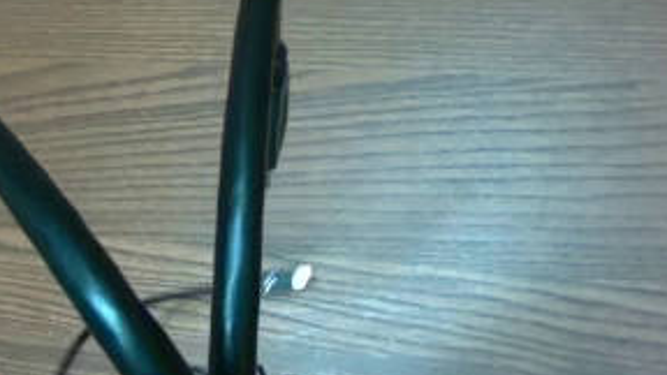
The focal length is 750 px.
**What's the z-distance of pixel (103, 200) from the camera (centimetres)?**
48.8 centimeters.

**What distance separates pixel (297, 91) from the camera (centimetres)?**
48.5 centimeters.

**If I'm looking through this camera, how far away is pixel (649, 237) (centimetres)?**
44.4 centimeters.

**Where along the depth axis is pixel (77, 49), counting from the camera (centimetres)?**
51.0 centimeters.

**depth of pixel (86, 100)
(in centimetres)**
50.2 centimeters.

**Depth of pixel (5, 10) from the viewer (centimetres)?**
52.3 centimeters.

**Does the gap between the lens and pixel (371, 165) exceed 30 centimeters? True or false?**
True.

**what is distance between pixel (5, 10) and pixel (371, 165)
(in centimetres)**
29.2 centimeters.

